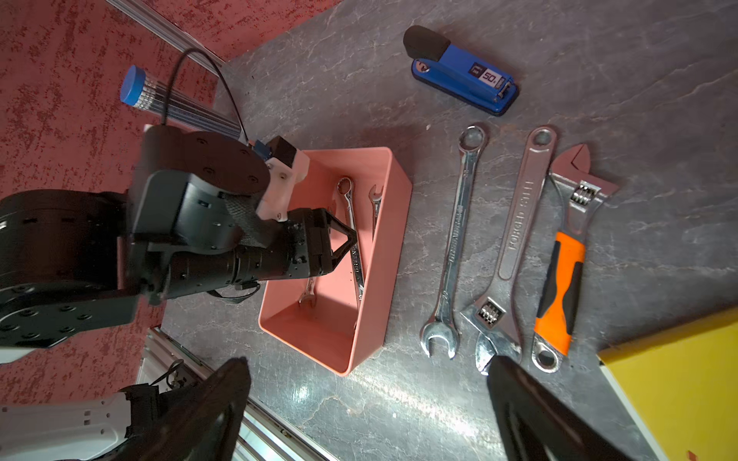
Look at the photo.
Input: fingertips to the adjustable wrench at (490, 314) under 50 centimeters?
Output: Yes
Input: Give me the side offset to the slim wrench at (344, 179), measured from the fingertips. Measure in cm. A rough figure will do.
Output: Around 3 centimeters to the left.
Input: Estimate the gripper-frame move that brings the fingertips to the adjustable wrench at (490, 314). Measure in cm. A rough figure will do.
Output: The hand-frame displacement from the fingertips to the adjustable wrench at (490, 314) is 13 centimeters to the right, 11 centimeters down and 14 centimeters forward.
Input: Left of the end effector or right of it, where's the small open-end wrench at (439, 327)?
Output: The answer is right.
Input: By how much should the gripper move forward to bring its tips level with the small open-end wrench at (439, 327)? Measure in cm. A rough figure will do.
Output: The small open-end wrench at (439, 327) is 16 centimeters ahead.
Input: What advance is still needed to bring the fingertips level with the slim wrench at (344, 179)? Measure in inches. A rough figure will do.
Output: That'd be 13 inches.
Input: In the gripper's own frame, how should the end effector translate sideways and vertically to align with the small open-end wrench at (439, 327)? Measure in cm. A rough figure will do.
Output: In the end effector's frame, pointing the fingers straight at the small open-end wrench at (439, 327) calls for a shift of 8 centimeters to the right and 14 centimeters down.
